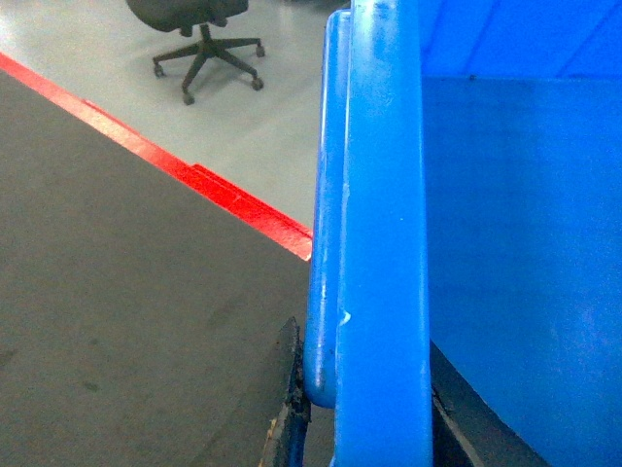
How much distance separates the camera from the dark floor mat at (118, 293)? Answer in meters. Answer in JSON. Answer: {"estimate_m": 0.409}
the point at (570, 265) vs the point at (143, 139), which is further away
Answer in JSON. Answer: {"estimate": "point at (143, 139)"}
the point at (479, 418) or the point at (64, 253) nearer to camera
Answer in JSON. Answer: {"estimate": "point at (479, 418)"}
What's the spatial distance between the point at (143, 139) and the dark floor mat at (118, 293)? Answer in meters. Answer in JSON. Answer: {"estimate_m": 0.278}
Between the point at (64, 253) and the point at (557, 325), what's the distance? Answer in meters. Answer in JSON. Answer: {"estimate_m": 0.489}
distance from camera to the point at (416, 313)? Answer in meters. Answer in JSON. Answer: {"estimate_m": 0.067}
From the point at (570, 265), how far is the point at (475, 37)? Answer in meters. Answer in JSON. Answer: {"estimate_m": 0.152}
